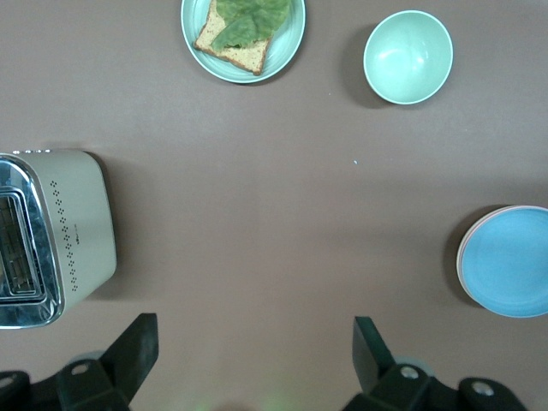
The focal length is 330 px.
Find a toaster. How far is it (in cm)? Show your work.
Position in the image: (57, 250)
Edges: (58, 150), (58, 317)
Apparent span = 317 − 150 = 167 px
Actual span ≈ 25.5 cm
Depth = focal length × actual span / apparent span = 330 × 25.5 / 167 = 50.4 cm
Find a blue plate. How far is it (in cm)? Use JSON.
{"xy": [503, 252], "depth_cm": 59.5}
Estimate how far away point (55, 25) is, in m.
0.552
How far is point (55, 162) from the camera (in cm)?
48.6
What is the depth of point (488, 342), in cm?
64.3
